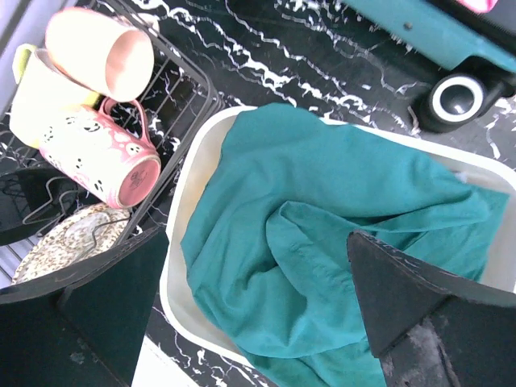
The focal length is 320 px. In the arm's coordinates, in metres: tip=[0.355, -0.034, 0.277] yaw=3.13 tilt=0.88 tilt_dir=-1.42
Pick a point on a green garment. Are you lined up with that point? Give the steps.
Green garment: pixel (298, 181)
Where the gripper would land if lowered vertically: (287, 217)
Error right in the image ≈ 0.012 m
Error up in the image ≈ 0.033 m
Image right, in the arm's axes = (cos(yaw), sin(yaw)) = (cos(3.13), sin(3.13)) = (-1.000, 0.012)
Image up, in the arm's axes = (-sin(yaw), cos(yaw)) = (-0.012, -1.000)
Move = error right × image right + error up × image up = 0.012 × (-1.000, 0.012) + 0.033 × (-0.012, -1.000) = (-0.012, -0.033) m
Target = tip + move = (0.355, -0.034) + (-0.012, -0.033) = (0.343, -0.067) m
Distance to move = √((-0.012)² + (-0.033)²) = 0.035 m
Lined up (within 0.02 m)? 0.035 ≥ 0.02, so no
